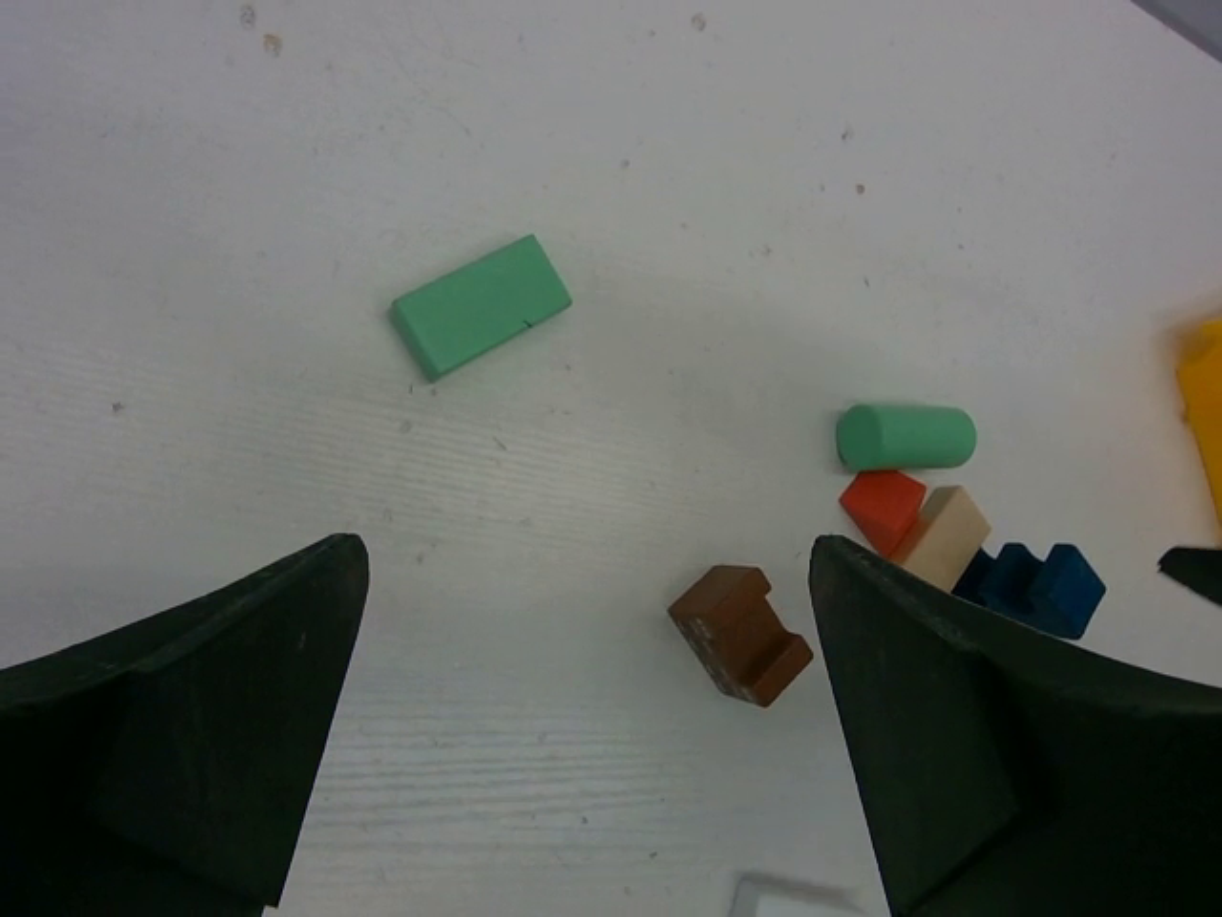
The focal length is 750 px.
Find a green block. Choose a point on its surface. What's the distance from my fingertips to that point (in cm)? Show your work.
Where the fingertips would meet: at (581, 587), depth ≈ 14.8 cm
Green block: at (464, 314), depth ≈ 25.7 cm
Forward = object depth - fingertip depth = 25.7 - 14.8 = 10.9 cm
Right of the fingertips ≈ -4.7 cm
Down from the fingertips ≈ -7.6 cm
Distance = √(forward² + right² + down²) = √(10.9² + (-4.7)² + (-7.6)²) = 14.1 cm
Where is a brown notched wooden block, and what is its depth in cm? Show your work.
Position in the image: (722, 616)
Edge pixels: (705, 577), (780, 690)
Apparent size = √((780 - 705)² + (690 - 577)²) = 136 px
Actual size ≈ 5.1 cm
Depth = focal length × actual size / apparent size = 750 × 5.1 / 136 = 28.1 cm
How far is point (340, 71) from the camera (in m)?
0.261
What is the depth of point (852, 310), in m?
0.356
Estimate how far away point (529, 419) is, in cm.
27.9
